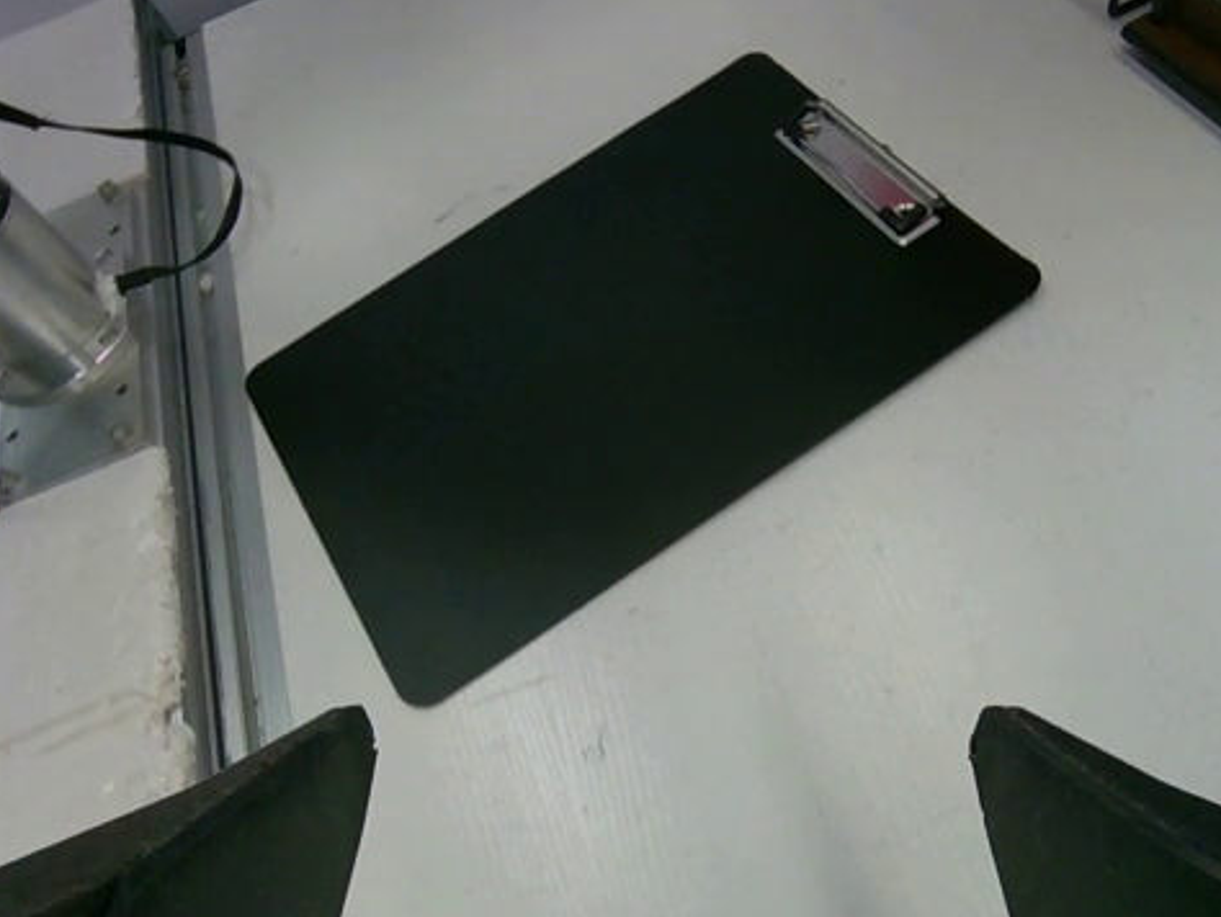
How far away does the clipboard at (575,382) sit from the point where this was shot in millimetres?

Approximately 442 millimetres

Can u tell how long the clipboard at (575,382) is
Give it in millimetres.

Approximately 305 millimetres

